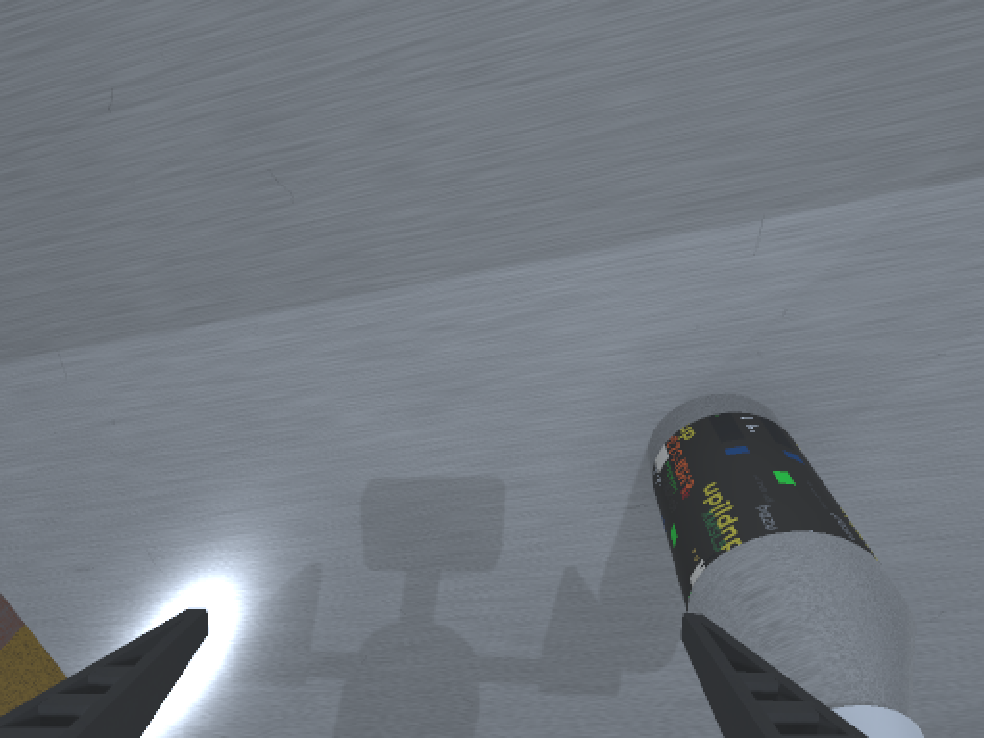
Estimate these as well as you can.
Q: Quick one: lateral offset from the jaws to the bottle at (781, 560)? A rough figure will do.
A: right: 9 cm
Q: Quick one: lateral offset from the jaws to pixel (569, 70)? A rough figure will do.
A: right: 4 cm
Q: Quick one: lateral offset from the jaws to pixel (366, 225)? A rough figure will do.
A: left: 4 cm
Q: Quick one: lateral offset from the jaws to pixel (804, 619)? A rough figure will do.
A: right: 9 cm
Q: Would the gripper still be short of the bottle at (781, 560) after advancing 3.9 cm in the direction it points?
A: no
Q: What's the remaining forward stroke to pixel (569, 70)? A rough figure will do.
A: 8 cm
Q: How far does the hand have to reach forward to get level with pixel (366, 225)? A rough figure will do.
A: 10 cm
